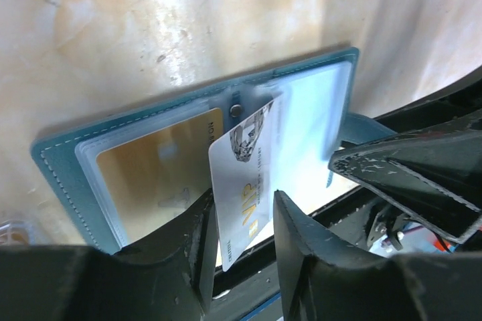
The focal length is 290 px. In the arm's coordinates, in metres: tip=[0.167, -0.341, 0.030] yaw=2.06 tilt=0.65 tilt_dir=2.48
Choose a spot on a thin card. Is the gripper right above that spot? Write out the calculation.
Thin card: at (238, 152)
Spot straight below the gripper: (244, 198)
Offset right in the image ~ -0.007 m
Offset up in the image ~ 0.034 m
Image right, in the arm's axes = (cos(yaw), sin(yaw)) = (cos(2.06), sin(2.06)) = (-0.470, 0.883)
Image up, in the arm's axes = (-sin(yaw), cos(yaw)) = (-0.883, -0.470)
Move = offset right * image right + offset up * image up = -0.007 * (-0.470, 0.883) + 0.034 * (-0.883, -0.470) = (-0.027, -0.022) m
Goal = tip + move = (0.167, -0.341) + (-0.027, -0.022) = (0.140, -0.363) m
Length of the move = sqrt((-0.027)**2 + (-0.022)**2) = 0.035 m
Lined up (within 0.02 m)? 0.035 >= 0.02, so no
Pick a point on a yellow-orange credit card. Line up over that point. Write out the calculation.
Yellow-orange credit card: at (153, 168)
Spot straight below the gripper: (244, 198)
Offset right in the image ~ -0.038 m
Offset up in the image ~ 0.025 m
Image right, in the arm's axes = (cos(yaw), sin(yaw)) = (cos(2.06), sin(2.06)) = (-0.470, 0.883)
Image up, in the arm's axes = (-sin(yaw), cos(yaw)) = (-0.883, -0.470)
Move = offset right * image right + offset up * image up = -0.038 * (-0.470, 0.883) + 0.025 * (-0.883, -0.470) = (-0.004, -0.045) m
Goal = tip + move = (0.167, -0.341) + (-0.004, -0.045) = (0.163, -0.386) m
Length of the move = sqrt((-0.004)**2 + (-0.045)**2) = 0.045 m
Lined up already (within 0.02 m)? 0.045 >= 0.02, so no
